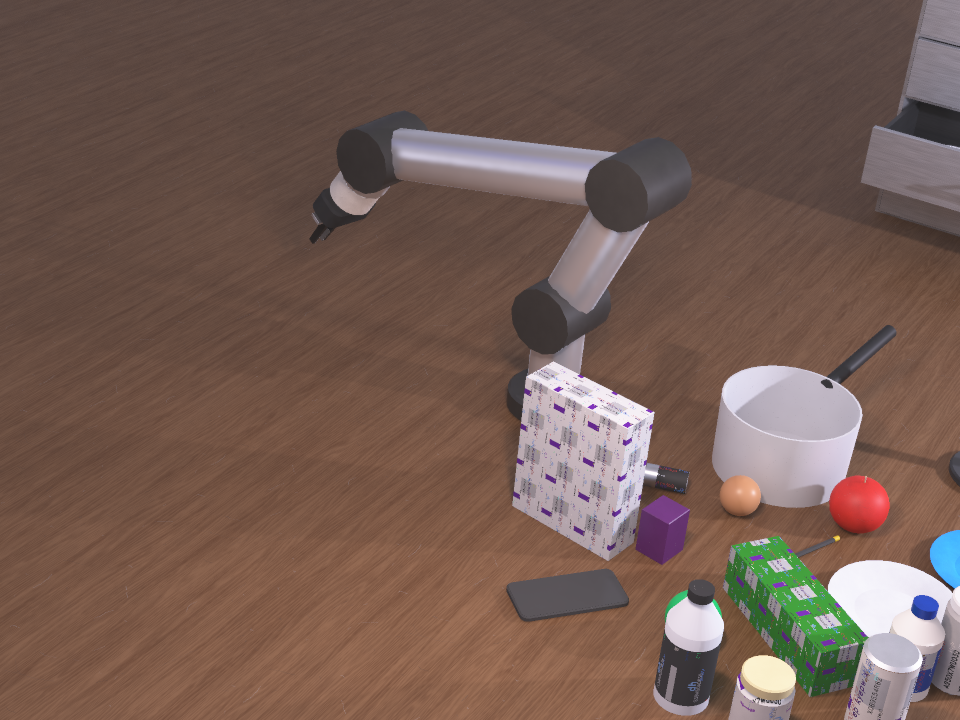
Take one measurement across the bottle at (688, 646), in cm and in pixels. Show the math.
Real size ~ 6.5 cm
Endpoints: (662, 641), (718, 652)
Size in the image = sqrt((718 - 662)**2 + (652 - 641)**2) = 57 px
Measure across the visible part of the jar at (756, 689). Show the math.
Real size ~ 6.4 cm
Endpoints: (736, 685), (793, 697)
Size in the image = sqrt((793 - 736)**2 + (697 - 685)**2) = 58 px
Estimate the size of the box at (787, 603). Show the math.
Real size ~ 22.4 cm
Endpoints: (740, 544), (852, 684)
Size in the image = sqrt((852 - 740)**2 + (684 - 544)**2) = 179 px
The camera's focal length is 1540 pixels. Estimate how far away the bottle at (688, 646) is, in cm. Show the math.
Distance = focal length * real size / size in the image = 1540 * 6.5 / 57 = 175.6 cm
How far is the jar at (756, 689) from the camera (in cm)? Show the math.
Distance = focal length * real size / size in the image = 1540 * 6.4 / 58 = 169.9 cm
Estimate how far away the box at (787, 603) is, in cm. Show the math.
Distance = focal length * real size / size in the image = 1540 * 22.4 / 179 = 192.7 cm
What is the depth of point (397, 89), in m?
3.428
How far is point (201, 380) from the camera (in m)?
2.350
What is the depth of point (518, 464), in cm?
209.7
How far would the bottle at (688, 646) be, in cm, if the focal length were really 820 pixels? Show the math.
Distance = focal length * real size / size in the image = 820 * 6.5 / 57 = 93.5 cm
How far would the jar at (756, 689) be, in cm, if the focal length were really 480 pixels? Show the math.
Distance = focal length * real size / size in the image = 480 * 6.4 / 58 = 53.0 cm
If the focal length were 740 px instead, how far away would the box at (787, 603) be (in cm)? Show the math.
Distance = focal length * real size / size in the image = 740 * 22.4 / 179 = 92.6 cm
